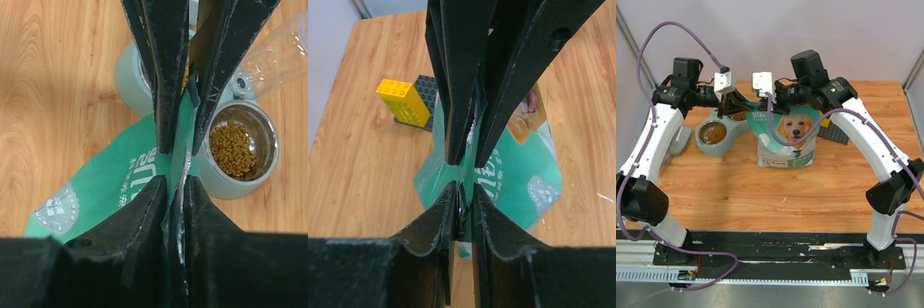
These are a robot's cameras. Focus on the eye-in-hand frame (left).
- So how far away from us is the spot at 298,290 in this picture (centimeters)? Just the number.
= 3.0
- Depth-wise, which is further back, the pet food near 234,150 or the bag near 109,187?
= pet food
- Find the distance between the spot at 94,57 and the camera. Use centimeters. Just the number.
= 48.4
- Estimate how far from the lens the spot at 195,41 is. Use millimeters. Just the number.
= 133
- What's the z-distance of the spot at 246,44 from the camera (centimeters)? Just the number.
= 10.9
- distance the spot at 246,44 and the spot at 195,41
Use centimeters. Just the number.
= 3.0
